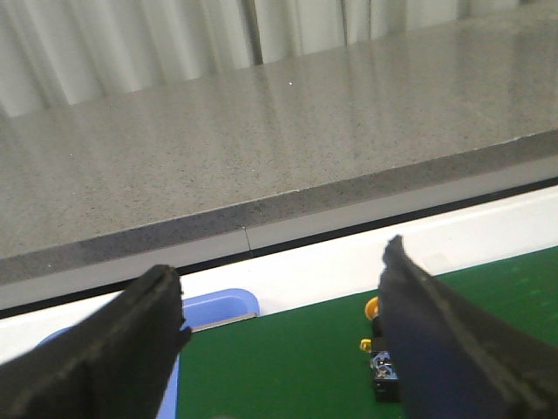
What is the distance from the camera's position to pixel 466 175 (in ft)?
1.92

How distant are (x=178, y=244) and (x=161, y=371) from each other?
49.4 cm

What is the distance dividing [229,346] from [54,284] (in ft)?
1.05

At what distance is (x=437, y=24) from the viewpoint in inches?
44.78

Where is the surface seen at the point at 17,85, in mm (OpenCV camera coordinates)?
(-649, -259, 1065)

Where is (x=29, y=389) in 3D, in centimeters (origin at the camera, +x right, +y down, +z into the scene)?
(-3.6, 2.9, 6.2)

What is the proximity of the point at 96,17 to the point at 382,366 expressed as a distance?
39.18 inches

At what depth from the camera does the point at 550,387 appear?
0.06 metres

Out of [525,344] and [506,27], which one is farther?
[506,27]

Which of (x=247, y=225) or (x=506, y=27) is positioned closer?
(x=247, y=225)

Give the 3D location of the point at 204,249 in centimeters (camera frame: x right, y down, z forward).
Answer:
(-10.4, 8.2, 59.3)

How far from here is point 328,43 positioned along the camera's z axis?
3.636 ft

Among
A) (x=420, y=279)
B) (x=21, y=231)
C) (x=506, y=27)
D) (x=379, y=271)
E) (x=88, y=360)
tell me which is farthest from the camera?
(x=506, y=27)

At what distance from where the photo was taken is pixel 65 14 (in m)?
1.01

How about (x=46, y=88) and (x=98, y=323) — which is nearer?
(x=98, y=323)

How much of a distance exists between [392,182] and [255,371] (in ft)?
1.03

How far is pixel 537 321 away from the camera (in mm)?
361

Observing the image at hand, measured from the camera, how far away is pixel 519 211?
0.59 meters

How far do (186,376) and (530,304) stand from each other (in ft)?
1.01

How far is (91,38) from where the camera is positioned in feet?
3.45

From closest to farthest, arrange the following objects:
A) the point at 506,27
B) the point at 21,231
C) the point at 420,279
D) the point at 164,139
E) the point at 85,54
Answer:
the point at 420,279 < the point at 21,231 < the point at 164,139 < the point at 506,27 < the point at 85,54

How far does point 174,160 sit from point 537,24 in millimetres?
851

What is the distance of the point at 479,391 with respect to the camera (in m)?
0.07
